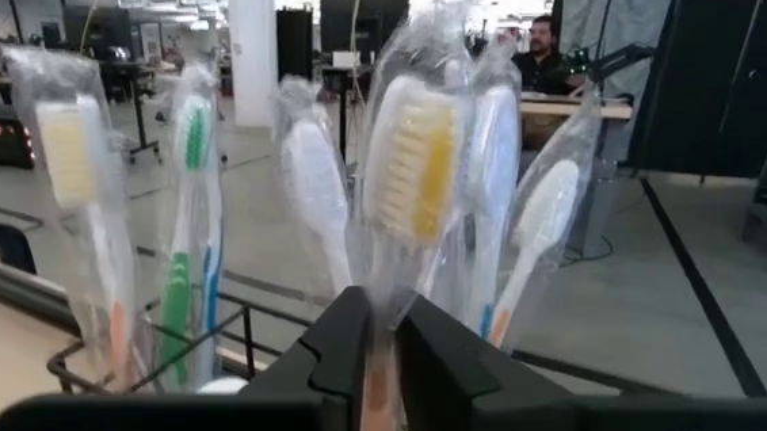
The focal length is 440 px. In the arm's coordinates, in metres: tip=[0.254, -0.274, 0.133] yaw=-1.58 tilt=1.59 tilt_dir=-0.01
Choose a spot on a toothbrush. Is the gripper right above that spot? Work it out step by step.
Toothbrush: at (86, 182)
Going straight down, the gripper lands at: (380, 303)
Offset right in the picture ≈ -0.084 m
Offset up in the picture ≈ 0.028 m
Picture right, in the arm's axes = (cos(yaw), sin(yaw)) = (cos(-1.58), sin(-1.58)) = (-0.009, -1.000)
Picture up, in the arm's axes = (-sin(yaw), cos(yaw)) = (1.000, -0.009)
Move = offset right × picture right + offset up × picture up = -0.084 × (-0.009, -1.000) + 0.028 × (1.000, -0.009) = (0.029, 0.084) m
Target = tip + move = (0.254, -0.274) + (0.029, 0.084) = (0.283, -0.190) m
Distance to move = √(0.029² + 0.084²) = 0.089 m
Lined up (within 0.02 m)? 0.089 ≥ 0.02, so no
